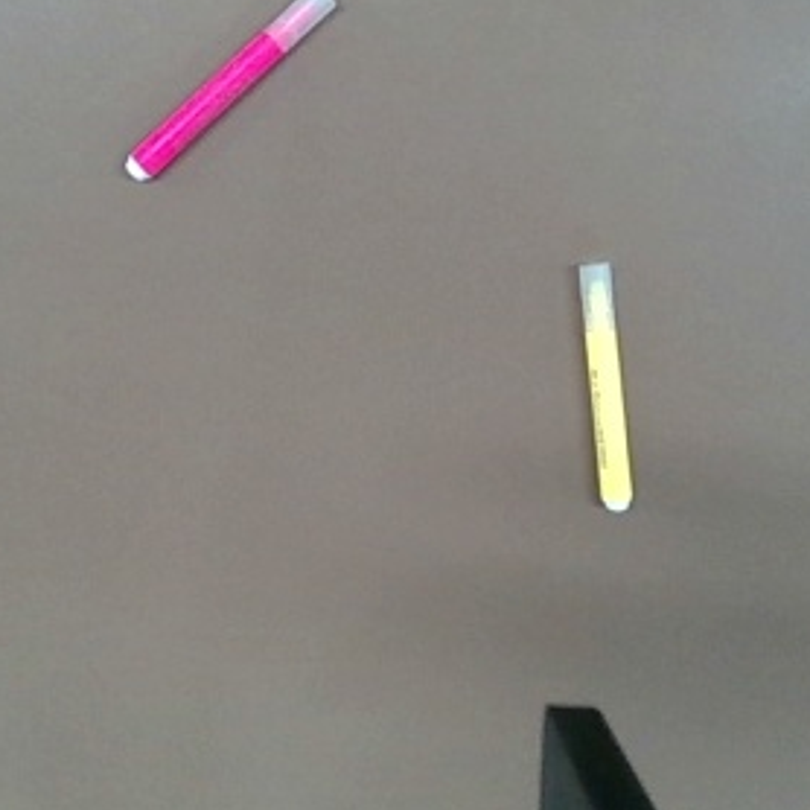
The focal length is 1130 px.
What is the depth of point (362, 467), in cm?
60.7
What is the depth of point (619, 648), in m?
0.621
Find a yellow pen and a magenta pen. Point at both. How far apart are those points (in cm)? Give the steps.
Yellow pen: at (601, 383), depth ~ 59.2 cm
Magenta pen: at (231, 83), depth ~ 56.6 cm
Difference across the image ~ 24.5 cm
Depth difference = 59.2 - 56.6 = 2.6 cm
Total distance = sqrt(difference across the image**2 + depth difference**2) = sqrt(24.5**2 + 2.6**2) = 24.6 cm
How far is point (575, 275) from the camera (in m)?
0.588
